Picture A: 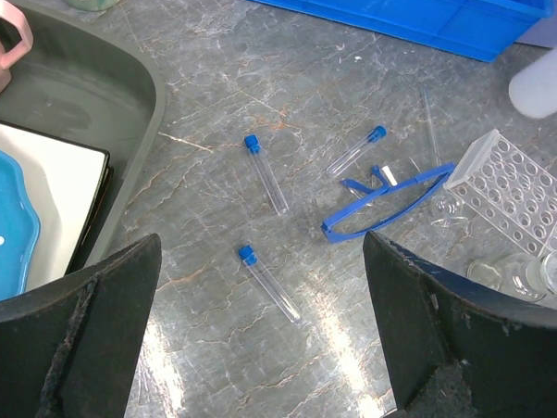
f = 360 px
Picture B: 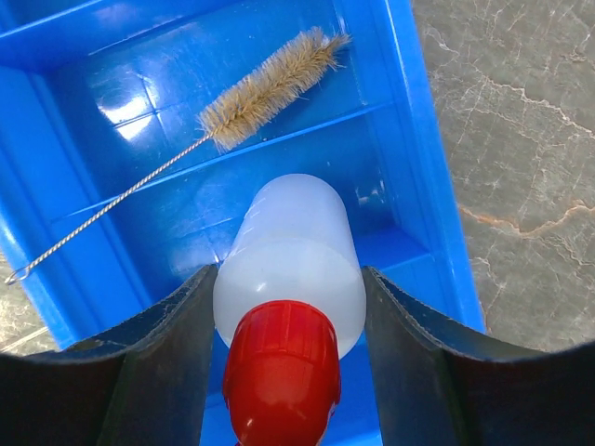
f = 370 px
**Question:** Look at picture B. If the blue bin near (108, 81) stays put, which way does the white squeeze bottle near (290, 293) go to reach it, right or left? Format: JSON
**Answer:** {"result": "left"}

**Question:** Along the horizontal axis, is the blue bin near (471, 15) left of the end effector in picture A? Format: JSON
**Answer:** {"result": false}

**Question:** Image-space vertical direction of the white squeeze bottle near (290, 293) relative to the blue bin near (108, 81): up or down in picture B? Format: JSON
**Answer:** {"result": "down"}

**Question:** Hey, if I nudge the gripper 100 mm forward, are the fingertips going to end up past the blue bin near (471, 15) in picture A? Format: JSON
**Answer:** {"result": false}

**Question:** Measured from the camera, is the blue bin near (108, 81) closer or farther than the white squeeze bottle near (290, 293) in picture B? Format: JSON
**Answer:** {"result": "farther"}

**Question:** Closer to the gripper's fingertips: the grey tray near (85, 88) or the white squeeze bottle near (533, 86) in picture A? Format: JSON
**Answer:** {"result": "grey tray"}

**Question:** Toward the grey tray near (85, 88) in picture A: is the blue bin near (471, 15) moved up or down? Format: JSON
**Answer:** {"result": "down"}

